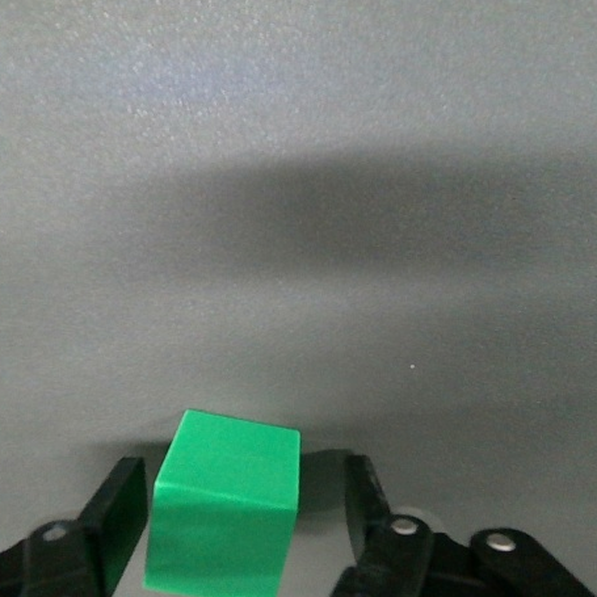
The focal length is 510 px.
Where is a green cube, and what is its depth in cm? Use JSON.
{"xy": [223, 526], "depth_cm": 12.0}
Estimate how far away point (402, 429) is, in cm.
14.6
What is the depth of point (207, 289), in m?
0.14
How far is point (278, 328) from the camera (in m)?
0.14
